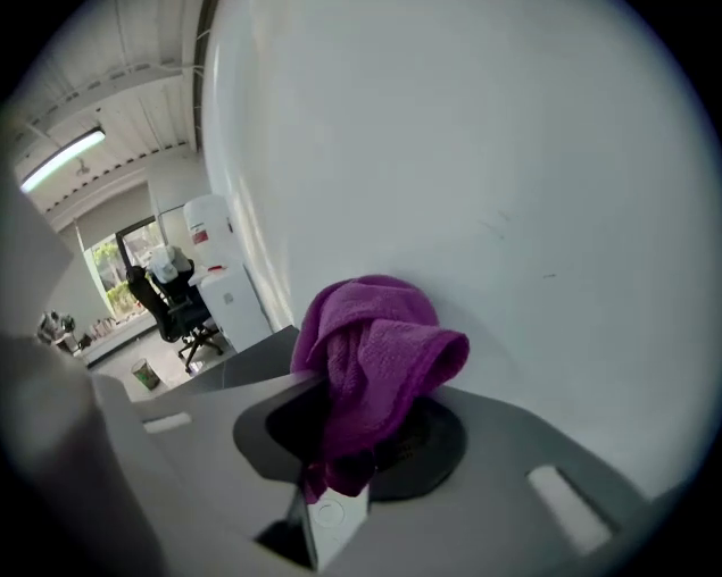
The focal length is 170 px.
extra camera distance point column 202, row 326 compared to point column 370, row 158: 1.435 m.
far object point column 301, row 206 vs point column 501, row 354: Point column 301, row 206.
camera range to point column 321, row 234: 0.203 m.
closest between point column 395, row 134 and point column 422, row 276: Point column 395, row 134.
point column 395, row 134–point column 501, row 354 distance: 0.172 m.
